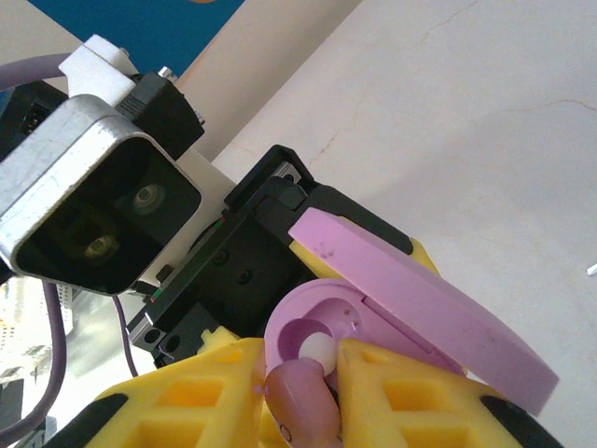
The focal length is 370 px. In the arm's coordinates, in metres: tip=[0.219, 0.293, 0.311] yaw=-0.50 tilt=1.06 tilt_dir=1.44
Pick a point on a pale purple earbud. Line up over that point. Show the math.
Pale purple earbud: pixel (300, 406)
Going straight down, the gripper lands at: (301, 355)
Error right in the image ≈ 0.005 m
Error up in the image ≈ -0.012 m
Image right, in the arm's axes = (cos(yaw), sin(yaw)) = (cos(-0.50), sin(-0.50)) = (0.878, -0.479)
Image up, in the arm's axes = (-sin(yaw), cos(yaw)) = (0.479, 0.878)
Move = error right · image right + error up · image up = 0.005 · (0.878, -0.479) + (-0.012) · (0.479, 0.878) = (-0.001, -0.013) m
Goal = tip + move = (0.219, 0.293) + (-0.001, -0.013) = (0.218, 0.280) m
Length of the move = √((-0.001)² + (-0.013)²) = 0.013 m
Lined up already (within 0.02 m)? 0.013 < 0.02, so yes
